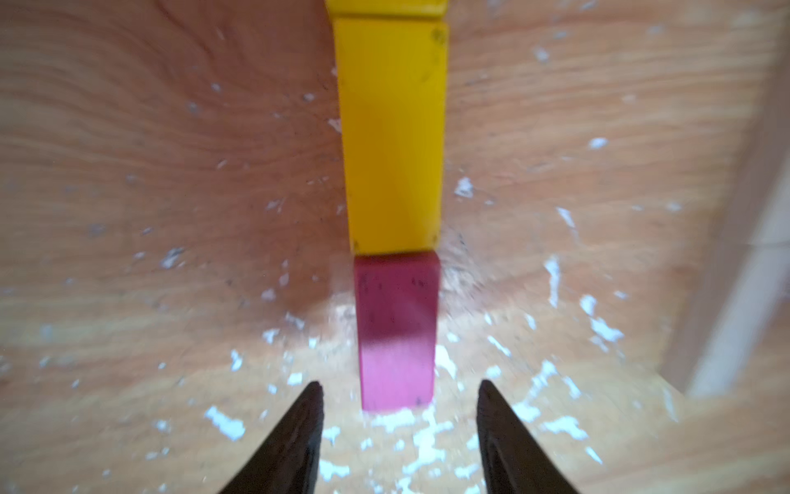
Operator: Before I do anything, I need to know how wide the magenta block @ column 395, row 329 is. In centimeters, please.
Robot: Just about 2.8 centimeters.
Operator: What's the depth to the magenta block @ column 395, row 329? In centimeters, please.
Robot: 9.7 centimeters from the camera.
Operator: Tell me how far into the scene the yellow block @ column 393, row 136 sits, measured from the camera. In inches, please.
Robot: 3.1 inches.
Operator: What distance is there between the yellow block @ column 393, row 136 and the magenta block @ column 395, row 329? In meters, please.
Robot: Looks like 0.060 meters.
